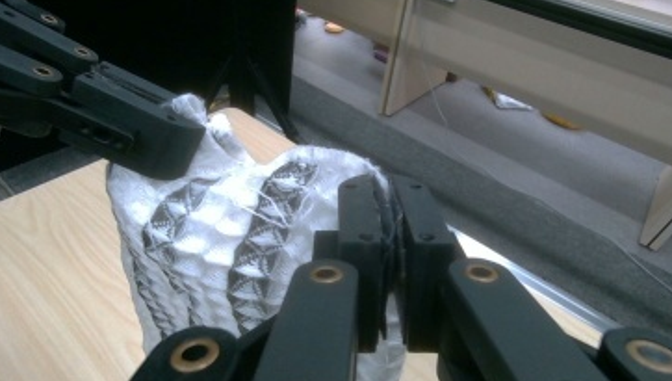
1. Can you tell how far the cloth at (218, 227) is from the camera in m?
0.12 m
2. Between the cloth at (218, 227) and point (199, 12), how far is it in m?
1.47 m
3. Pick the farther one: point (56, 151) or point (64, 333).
point (56, 151)
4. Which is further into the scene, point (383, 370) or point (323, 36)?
point (323, 36)
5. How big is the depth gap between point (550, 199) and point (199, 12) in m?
0.22 m
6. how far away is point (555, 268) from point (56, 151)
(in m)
1.85 m
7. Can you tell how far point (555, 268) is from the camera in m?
1.35 m
